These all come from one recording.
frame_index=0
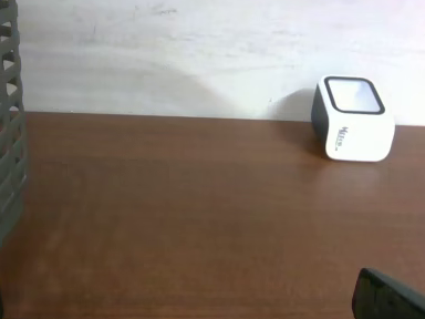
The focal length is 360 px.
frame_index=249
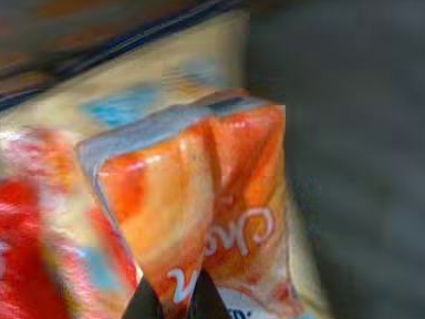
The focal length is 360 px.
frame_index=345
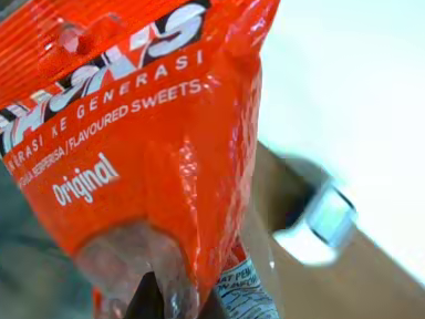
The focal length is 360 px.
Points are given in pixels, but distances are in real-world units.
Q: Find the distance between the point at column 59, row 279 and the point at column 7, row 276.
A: 0.060 m
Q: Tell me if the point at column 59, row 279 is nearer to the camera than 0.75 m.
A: yes
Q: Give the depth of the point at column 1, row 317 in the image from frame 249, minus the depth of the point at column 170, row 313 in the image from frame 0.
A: -0.155 m
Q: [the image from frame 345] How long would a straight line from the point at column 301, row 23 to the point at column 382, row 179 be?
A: 0.318 m
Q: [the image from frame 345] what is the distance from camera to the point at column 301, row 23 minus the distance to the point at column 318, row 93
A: -0.082 m
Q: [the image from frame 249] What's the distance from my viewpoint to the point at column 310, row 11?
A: 0.196 m
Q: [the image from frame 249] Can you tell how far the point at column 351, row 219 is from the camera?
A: 0.191 m
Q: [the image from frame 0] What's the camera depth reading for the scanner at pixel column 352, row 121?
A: 0.501 m
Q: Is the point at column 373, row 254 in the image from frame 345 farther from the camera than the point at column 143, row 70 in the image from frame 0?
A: yes
